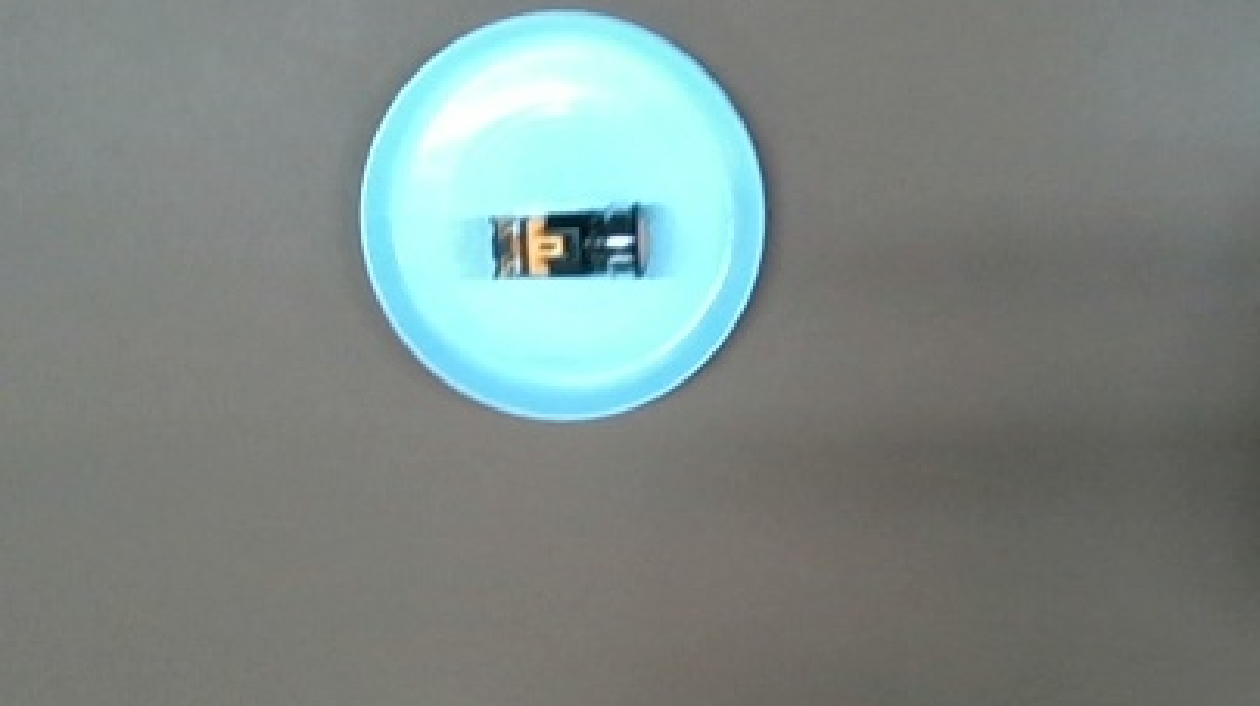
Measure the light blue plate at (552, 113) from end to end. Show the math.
Physical size ≈ 18.6 cm
Endpoints: (563, 13), (563, 418)
Size in pixels = 418 - 13 = 405 px
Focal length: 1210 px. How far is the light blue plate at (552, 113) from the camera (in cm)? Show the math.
Distance = focal length · physical size / size in pixels = 1210 · 18.6 / 405 = 55.6 cm
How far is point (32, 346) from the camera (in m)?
0.58
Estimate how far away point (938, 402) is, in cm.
58.6
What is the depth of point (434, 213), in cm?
56.6
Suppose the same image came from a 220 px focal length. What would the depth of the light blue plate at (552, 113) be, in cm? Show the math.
Distance = focal length · physical size / size in pixels = 220 · 18.6 / 405 = 10.1 cm
